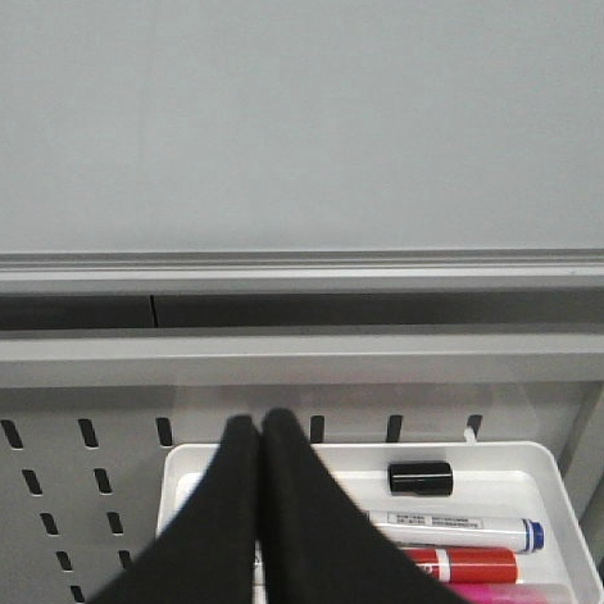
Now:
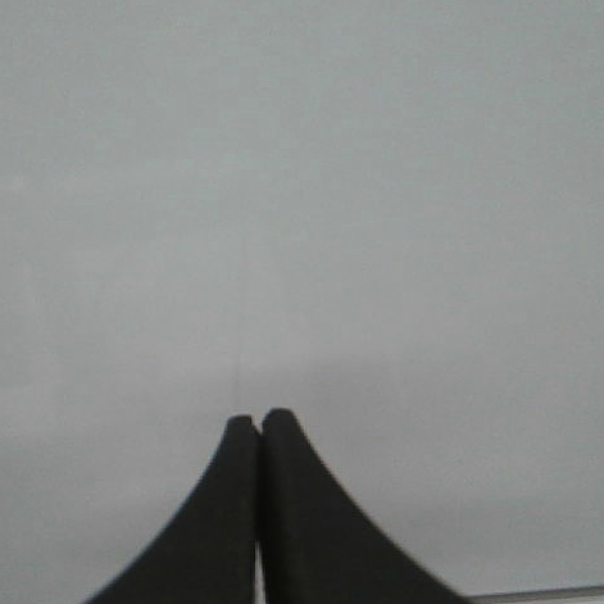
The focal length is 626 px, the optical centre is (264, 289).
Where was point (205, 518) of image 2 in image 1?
on the gripper
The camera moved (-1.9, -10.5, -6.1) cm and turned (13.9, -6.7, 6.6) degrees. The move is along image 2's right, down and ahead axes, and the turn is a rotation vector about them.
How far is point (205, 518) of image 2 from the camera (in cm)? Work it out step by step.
Same point in image 1: it moves with the camera, so can't triangulate
Depth by eye: about 7.9 cm
